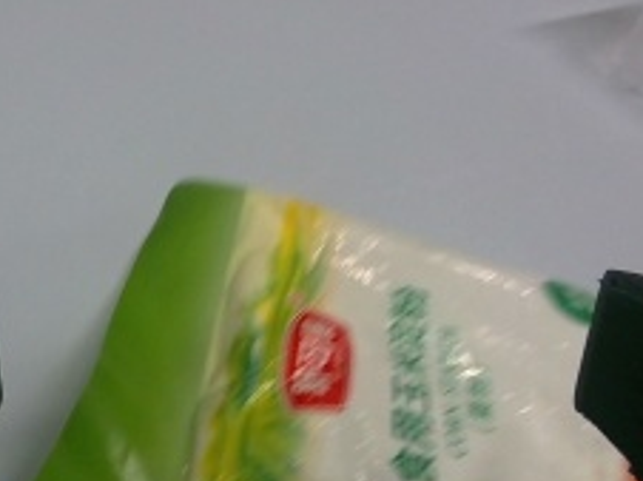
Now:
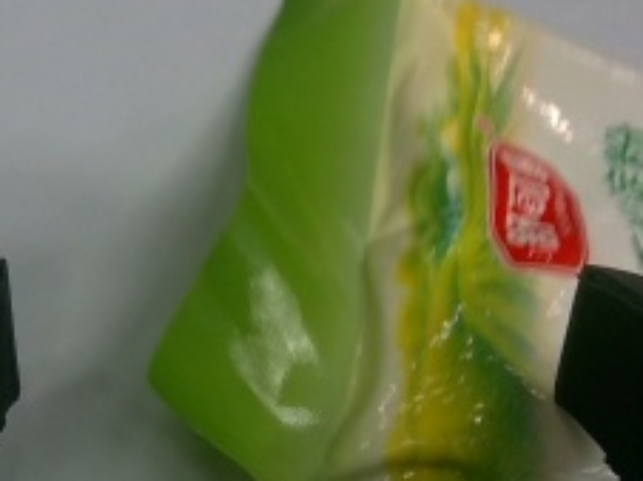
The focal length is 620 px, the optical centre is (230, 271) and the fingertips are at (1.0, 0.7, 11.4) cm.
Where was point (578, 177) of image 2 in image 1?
[365, 332]
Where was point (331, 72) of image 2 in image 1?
[183, 269]
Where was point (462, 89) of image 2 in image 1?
[280, 273]
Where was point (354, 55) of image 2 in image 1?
[202, 254]
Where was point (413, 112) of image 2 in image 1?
[240, 295]
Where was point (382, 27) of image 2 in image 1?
[228, 228]
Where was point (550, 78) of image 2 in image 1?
[356, 255]
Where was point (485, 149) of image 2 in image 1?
[290, 319]
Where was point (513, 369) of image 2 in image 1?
out of view
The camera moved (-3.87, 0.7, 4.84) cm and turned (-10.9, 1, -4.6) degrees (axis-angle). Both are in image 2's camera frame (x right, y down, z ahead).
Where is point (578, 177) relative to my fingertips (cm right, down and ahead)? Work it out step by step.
Match in image 1: (365, 332)
Lens distortion: small
With the camera's turn undone = (365, 332) rotated by (10.9, -1, 4.6) degrees = (353, 224)
Disparity in x = 353 - 578 = -225 px
Pixels from centre = 353 - 230 = 123 px
Depth = (focal length * move right - pixels from centre * move ahead) / disparity = (620 * (-3.87) - 123 * 4.84) / (-225) = (-2399.4 - 595.32) / (-225) = -2994.72 / (-225) = 13.3 cm
Right of the camera = (x - centre x) * depth / focal length = (578 - 230) * 13.3 / 620 = 7.5 cm
Down from the camera = (y - centre y) * depth / focal length = (177 - 271) * 13.3 / 620 = -2.0 cm
From the fingertips = (right, down, depth) - fingertips = (7.5, -2.0, 13.3) - (1.0, 0.7, 11.4) = (6.5, -2.7, 1.9) cm
If I closed now, would that point be between the fingertips? no
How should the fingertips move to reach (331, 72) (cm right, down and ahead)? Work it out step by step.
Match in image 1: (183, 269)
Lens distortion: small
With the camera's turn undone = (183, 269) rotated by (10.9, -1, 4.6) degrees = (176, 145)
Disparity in x = 176 - 331 = -155 px
Pixels from centre = 176 - 230 = -54 px
Depth = (focal length * move right - pixels from centre * move ahead) / disparity = (620 * (-3.87) - (-54) * 4.84) / (-155) = (-2399.4 - (-261.36)) / (-155) = -2138.04 / (-155) = 13.8 cm
Right of the camera = (x - centre x) * depth / focal length = (331 - 230) * 13.8 / 620 = 2.2 cm
Down from the camera = (y - centre y) * depth / focal length = (72 - 271) * 13.8 / 620 = -4.4 cm
From the fingertips = (right, down, depth) - fingertips = (2.2, -4.4, 13.8) - (1.0, 0.7, 11.4) = (1.2, -5.1, 2.4) cm
If I closed now, would that point be between the fingertips? no
